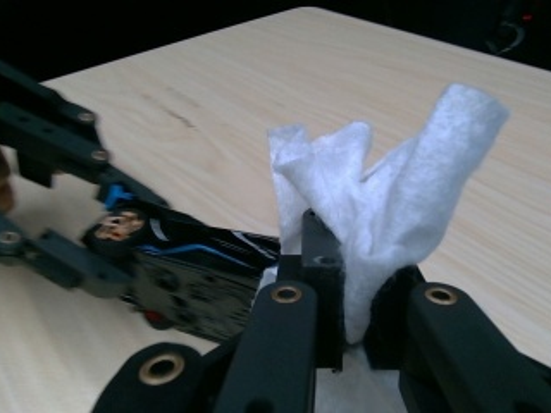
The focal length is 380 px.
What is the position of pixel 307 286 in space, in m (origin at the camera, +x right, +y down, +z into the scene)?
(0.006, 0.015, 0.070)

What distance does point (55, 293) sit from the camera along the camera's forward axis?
0.698 ft

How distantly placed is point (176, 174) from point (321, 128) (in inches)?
4.96

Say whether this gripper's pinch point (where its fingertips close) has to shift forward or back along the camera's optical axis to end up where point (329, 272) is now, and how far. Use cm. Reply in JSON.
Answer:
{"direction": "back", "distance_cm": 3.5}

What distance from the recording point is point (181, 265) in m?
0.148

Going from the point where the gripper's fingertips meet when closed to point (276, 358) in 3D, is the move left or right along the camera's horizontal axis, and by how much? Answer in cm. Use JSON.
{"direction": "left", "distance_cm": 1.7}

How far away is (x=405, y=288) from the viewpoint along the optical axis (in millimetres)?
78

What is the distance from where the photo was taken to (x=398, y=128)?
12.32 inches

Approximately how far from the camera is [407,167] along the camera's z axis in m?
0.078

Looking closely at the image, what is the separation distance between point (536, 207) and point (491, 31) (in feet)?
5.804

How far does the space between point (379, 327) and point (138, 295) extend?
13.0 centimetres

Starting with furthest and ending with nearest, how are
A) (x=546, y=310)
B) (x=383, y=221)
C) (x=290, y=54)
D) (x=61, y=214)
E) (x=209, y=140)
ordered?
(x=290, y=54)
(x=209, y=140)
(x=61, y=214)
(x=546, y=310)
(x=383, y=221)

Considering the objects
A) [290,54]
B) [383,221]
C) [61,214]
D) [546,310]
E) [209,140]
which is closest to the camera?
[383,221]

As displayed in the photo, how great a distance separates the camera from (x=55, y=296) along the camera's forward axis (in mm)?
211

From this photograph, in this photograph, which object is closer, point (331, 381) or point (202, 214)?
point (331, 381)

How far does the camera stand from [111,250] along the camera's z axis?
0.509 ft

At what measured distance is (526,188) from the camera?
0.247 m

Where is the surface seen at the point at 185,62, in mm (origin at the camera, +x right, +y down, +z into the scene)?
(-105, -169, 448)

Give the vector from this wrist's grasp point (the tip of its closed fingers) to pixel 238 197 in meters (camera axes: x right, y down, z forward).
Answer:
(-0.043, -0.013, 0.151)

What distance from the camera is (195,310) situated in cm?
16.7

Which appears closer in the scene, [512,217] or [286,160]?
[286,160]

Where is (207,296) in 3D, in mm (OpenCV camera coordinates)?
(-27, 36, 153)

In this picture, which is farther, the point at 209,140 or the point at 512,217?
the point at 209,140

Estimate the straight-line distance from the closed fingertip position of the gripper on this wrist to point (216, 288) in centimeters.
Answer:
5.8

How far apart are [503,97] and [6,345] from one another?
419 mm

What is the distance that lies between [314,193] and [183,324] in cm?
12.2
